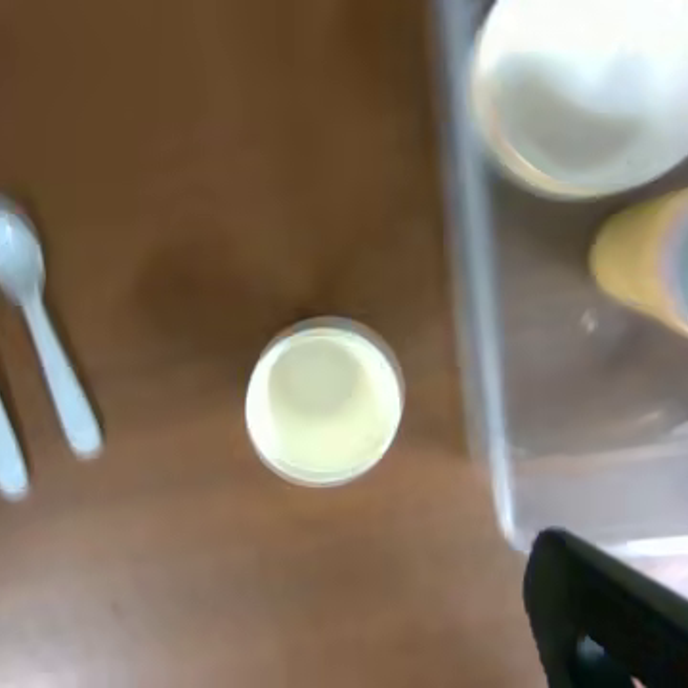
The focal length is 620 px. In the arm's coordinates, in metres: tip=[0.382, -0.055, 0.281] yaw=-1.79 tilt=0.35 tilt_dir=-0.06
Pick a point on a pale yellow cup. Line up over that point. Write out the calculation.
Pale yellow cup: at (322, 400)
Where the gripper would land: (286, 365)
Error right in the picture ≈ 0.018 m
Error up in the picture ≈ -0.018 m
Picture right, in the arm's axes = (cos(yaw), sin(yaw)) = (cos(-1.79), sin(-1.79)) = (-0.217, -0.976)
Picture up, in the arm's axes = (-sin(yaw), cos(yaw)) = (0.976, -0.217)
Move = error right * picture right + error up * picture up = 0.018 * (-0.217, -0.976) + (-0.018) * (0.976, -0.217) = (-0.021, -0.014) m
Goal = tip + move = (0.382, -0.055) + (-0.021, -0.014) = (0.361, -0.069) m
Length of the move = sqrt((-0.021)^2 + (-0.014)^2) = 0.025 m
Lined up before the move (within 0.02 m)? 0.025 >= 0.02, so no
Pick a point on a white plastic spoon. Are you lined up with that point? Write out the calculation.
White plastic spoon: at (39, 327)
Where the gripper would land: (286, 365)
Error right in the picture ≈ -0.158 m
Error up in the picture ≈ 0.010 m
Picture right, in the arm's axes = (cos(yaw), sin(yaw)) = (cos(-1.79), sin(-1.79)) = (-0.217, -0.976)
Picture up, in the arm's axes = (-sin(yaw), cos(yaw)) = (0.976, -0.217)
Move = error right * picture right + error up * picture up = -0.158 * (-0.217, -0.976) + 0.010 * (0.976, -0.217) = (0.044, 0.152) m
Goal = tip + move = (0.382, -0.055) + (0.044, 0.152) = (0.426, 0.097) m
Length of the move = sqrt(0.044^2 + 0.152^2) = 0.158 m
Lined up (within 0.02 m)? 0.158 >= 0.02, so no
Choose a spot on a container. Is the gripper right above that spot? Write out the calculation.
Container: at (471, 287)
Where the gripper would land: (286, 365)
Error right in the picture ≈ 0.111 m
Error up in the picture ≈ 0.038 m
Picture right, in the arm's axes = (cos(yaw), sin(yaw)) = (cos(-1.79), sin(-1.79)) = (-0.217, -0.976)
Picture up, in the arm's axes = (-sin(yaw), cos(yaw)) = (0.976, -0.217)
Move = error right * picture right + error up * picture up = 0.111 * (-0.217, -0.976) + 0.038 * (0.976, -0.217) = (0.013, -0.117) m
Goal = tip + move = (0.382, -0.055) + (0.013, -0.117) = (0.395, -0.172) m
Length of the move = sqrt(0.013^2 + (-0.117)^2) = 0.118 m
Lined up (within 0.02 m)? 0.118 >= 0.02, so no
